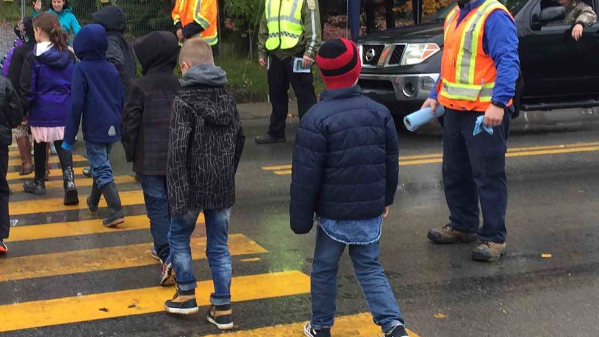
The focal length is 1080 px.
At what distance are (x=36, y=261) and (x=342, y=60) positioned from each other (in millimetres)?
3192

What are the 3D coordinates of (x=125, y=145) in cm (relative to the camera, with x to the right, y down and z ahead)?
(-114, -15, 705)

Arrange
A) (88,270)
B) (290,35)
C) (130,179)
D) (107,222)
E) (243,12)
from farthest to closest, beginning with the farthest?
(243,12) → (290,35) → (130,179) → (107,222) → (88,270)

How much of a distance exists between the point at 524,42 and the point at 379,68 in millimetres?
1777

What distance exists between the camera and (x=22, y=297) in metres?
6.71

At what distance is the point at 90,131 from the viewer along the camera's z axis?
27.7 feet

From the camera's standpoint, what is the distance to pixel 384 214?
5.64 metres

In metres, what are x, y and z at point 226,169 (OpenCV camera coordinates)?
(-0.41, 0.00, 6.10)

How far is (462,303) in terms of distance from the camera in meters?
6.76

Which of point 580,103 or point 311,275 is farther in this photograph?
point 580,103

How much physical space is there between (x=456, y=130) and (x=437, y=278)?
120 cm

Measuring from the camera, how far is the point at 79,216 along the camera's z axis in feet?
29.9

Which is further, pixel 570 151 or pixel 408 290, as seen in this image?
pixel 570 151

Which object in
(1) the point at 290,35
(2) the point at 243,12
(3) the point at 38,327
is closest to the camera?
(3) the point at 38,327

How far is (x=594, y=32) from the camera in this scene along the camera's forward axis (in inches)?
544

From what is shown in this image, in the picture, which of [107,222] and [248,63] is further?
[248,63]

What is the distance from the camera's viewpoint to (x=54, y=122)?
9.34 meters

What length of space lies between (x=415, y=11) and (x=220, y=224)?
1516cm

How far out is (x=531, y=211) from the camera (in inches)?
371

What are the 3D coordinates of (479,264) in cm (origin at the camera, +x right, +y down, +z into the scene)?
(125, 67, 767)

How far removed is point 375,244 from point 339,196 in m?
0.38

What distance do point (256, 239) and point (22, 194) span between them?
113 inches

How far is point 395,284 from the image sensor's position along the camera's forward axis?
7147 mm
